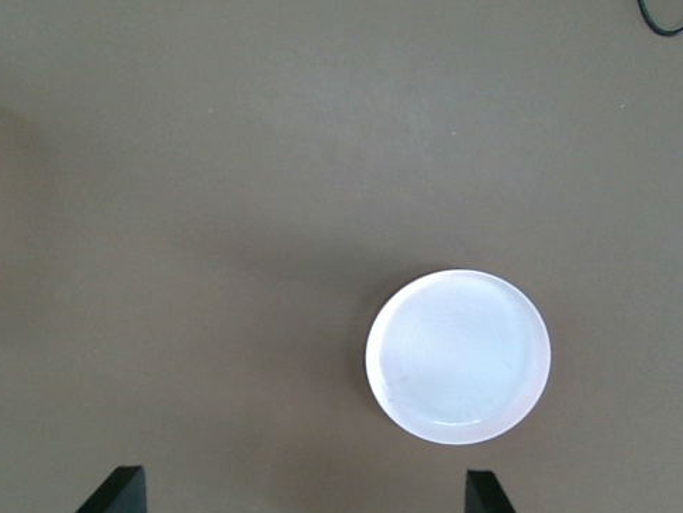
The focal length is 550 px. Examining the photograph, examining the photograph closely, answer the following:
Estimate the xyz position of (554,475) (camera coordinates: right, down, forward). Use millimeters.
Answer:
(230, 237, 573)

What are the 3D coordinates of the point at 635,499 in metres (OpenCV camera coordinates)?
(0.319, 0.263, 0.569)

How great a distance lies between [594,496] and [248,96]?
0.557m

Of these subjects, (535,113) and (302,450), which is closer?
(535,113)

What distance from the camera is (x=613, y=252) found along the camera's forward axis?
0.538m

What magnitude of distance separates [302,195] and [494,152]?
19.4cm

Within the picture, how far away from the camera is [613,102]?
1.708 ft

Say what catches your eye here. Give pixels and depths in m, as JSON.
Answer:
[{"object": "pink plate", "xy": [458, 355], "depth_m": 0.558}]

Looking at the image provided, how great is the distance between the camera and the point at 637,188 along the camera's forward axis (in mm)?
529

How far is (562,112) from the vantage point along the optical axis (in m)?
0.525

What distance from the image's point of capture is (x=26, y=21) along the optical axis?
0.553m

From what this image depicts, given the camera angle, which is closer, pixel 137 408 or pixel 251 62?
pixel 251 62

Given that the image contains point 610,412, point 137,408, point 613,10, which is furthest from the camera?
point 137,408

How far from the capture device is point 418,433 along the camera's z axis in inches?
22.12

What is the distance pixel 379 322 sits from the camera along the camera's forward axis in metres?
0.547

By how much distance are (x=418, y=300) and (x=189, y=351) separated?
252 millimetres

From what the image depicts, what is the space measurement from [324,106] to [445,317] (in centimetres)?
24.3

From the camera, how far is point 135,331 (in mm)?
587
